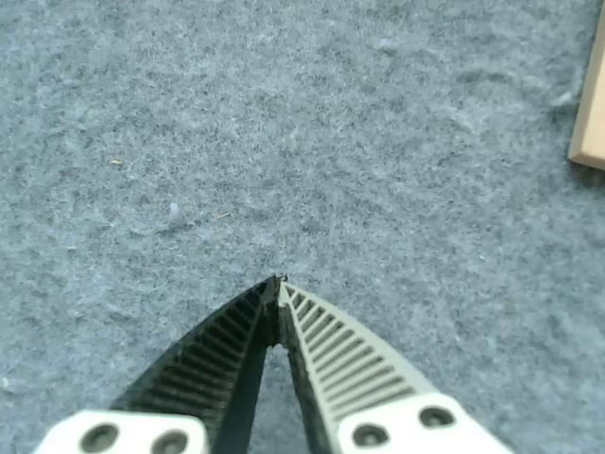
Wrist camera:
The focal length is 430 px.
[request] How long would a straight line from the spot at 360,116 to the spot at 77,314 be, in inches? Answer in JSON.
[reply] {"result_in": 4.5}
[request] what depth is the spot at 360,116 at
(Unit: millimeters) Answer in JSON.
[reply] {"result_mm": 138}
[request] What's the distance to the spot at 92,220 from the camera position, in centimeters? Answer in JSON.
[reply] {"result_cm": 14.5}
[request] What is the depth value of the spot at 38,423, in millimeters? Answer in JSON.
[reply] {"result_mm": 140}
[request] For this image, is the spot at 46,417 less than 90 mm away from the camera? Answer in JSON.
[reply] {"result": false}
